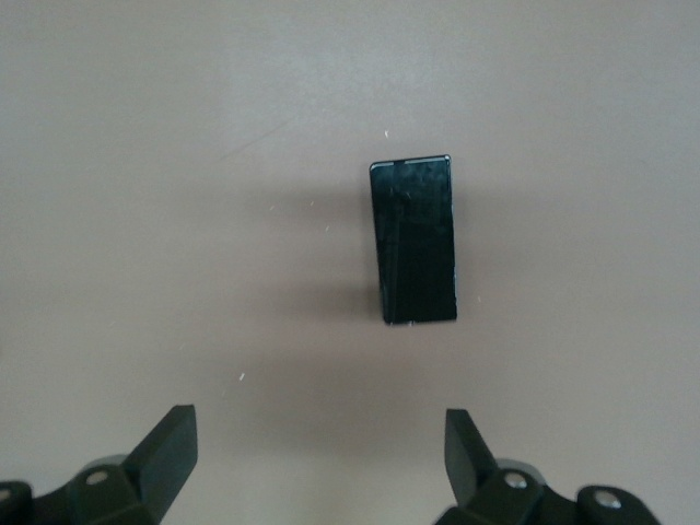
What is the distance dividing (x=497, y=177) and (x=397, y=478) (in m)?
0.340

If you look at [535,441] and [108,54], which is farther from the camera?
[535,441]

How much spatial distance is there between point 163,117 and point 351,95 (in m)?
0.166

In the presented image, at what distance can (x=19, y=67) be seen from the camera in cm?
35.9

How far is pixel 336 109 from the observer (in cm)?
36.4

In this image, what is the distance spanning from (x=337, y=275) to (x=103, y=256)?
22.6 cm

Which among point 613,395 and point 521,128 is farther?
point 613,395

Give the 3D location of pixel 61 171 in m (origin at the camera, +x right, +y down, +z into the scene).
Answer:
(-0.266, -0.085, 0.383)

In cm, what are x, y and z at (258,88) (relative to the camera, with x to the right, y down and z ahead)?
(-8.0, -15.0, 36.0)

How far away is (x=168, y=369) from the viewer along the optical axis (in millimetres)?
439

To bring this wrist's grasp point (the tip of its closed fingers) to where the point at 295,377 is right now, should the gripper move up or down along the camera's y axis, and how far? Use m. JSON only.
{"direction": "down", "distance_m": 0.058}

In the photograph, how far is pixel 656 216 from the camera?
383 mm

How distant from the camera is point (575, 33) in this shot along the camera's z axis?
343 mm

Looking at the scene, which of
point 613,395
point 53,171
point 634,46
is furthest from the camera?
point 613,395

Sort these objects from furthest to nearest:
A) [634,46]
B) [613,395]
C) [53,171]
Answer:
1. [613,395]
2. [53,171]
3. [634,46]

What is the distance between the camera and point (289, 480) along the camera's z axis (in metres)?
0.475

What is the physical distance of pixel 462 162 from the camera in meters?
0.374

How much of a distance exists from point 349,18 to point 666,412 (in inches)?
19.56

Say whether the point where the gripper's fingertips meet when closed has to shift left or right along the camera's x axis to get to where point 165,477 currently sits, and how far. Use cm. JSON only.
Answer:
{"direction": "left", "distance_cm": 4.5}

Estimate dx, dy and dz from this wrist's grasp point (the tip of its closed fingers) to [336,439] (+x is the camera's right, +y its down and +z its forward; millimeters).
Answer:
(-7, 130, 294)

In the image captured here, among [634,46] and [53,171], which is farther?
[53,171]

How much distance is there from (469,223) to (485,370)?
15.4cm

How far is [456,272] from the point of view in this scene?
40.2 centimetres

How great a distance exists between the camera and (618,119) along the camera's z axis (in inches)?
14.20

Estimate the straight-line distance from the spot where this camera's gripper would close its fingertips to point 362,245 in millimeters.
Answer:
248

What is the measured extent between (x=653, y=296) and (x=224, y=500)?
507 millimetres

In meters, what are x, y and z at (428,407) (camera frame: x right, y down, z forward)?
(0.079, 0.151, 0.445)
